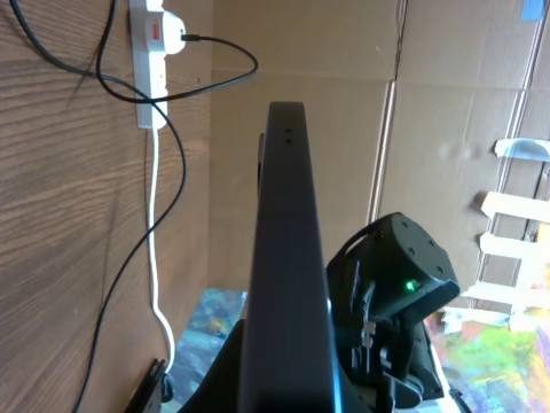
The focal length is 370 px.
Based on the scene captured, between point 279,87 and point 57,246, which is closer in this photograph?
point 57,246

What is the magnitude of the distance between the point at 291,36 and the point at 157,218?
553 millimetres

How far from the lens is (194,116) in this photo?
796 mm

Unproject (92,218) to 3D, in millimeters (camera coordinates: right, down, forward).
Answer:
(-208, 14, 417)

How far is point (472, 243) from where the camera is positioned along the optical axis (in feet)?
3.256

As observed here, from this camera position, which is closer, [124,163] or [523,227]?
[124,163]

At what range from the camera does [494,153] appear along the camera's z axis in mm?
924

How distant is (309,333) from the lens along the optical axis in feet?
0.216

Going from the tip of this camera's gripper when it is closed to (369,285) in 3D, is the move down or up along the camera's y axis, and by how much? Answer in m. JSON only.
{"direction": "down", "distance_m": 0.021}

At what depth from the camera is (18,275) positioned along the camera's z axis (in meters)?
0.307

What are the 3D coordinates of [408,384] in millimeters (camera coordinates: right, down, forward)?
(101, 136, 283)

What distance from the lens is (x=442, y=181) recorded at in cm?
95.3

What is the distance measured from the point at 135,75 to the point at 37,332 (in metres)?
0.330

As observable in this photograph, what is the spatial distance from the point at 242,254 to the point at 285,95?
44.1 cm

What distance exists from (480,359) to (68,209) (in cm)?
117.0

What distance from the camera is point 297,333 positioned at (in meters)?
0.066

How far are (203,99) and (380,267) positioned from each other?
712 mm

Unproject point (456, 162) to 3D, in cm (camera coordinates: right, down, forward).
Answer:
(45.3, -11.0, 93.6)

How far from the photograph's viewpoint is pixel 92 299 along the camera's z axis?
43.2 cm

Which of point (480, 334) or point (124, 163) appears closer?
point (124, 163)

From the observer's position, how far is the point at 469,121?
35.69 inches

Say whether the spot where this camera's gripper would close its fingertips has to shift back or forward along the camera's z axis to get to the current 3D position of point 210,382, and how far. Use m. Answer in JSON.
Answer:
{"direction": "back", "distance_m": 0.027}

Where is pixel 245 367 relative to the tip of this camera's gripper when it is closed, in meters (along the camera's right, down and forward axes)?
(-0.002, -0.008, -0.035)

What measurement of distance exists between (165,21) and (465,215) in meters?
0.852

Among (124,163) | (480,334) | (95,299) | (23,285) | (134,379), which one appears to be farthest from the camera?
(480,334)

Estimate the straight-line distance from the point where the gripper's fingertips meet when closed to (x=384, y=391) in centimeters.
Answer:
15.8

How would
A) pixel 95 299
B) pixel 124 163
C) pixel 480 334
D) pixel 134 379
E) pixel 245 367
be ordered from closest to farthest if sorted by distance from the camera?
pixel 245 367, pixel 95 299, pixel 124 163, pixel 134 379, pixel 480 334
